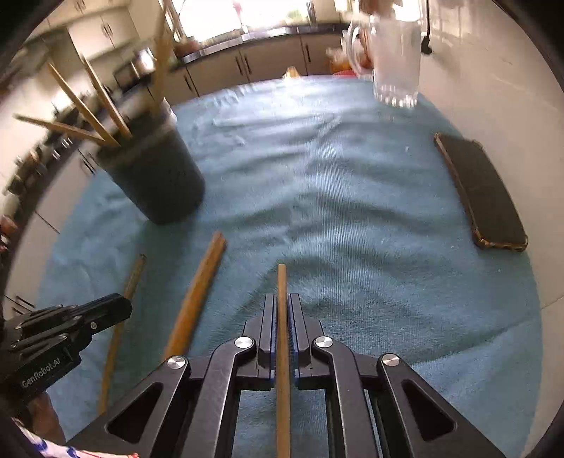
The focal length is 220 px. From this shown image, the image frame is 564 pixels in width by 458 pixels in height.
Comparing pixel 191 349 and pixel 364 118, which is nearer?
pixel 191 349

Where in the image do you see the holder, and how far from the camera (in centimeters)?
[159,183], 15.8 centimeters

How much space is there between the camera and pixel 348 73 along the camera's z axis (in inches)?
23.41

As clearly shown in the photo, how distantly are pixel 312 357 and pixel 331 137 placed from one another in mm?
226

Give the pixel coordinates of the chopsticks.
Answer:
[201, 292]

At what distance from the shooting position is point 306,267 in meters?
0.15

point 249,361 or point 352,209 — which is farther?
point 352,209

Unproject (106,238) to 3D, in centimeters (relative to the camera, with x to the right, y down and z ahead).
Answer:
(-22.1, -0.6, 21.5)

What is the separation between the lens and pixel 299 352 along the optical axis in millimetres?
74

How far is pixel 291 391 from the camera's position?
107 mm

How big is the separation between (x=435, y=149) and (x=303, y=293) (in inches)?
8.92

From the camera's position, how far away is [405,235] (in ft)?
0.48

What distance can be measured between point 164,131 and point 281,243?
12.9 cm

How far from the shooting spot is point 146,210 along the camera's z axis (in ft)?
0.59

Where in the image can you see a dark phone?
[483,197]

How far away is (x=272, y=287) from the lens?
0.15 meters

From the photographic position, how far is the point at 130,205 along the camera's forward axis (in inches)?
9.31

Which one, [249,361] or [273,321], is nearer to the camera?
[249,361]

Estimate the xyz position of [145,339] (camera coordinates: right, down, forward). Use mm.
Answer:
(-109, 79, 140)

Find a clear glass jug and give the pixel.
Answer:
(397, 63)
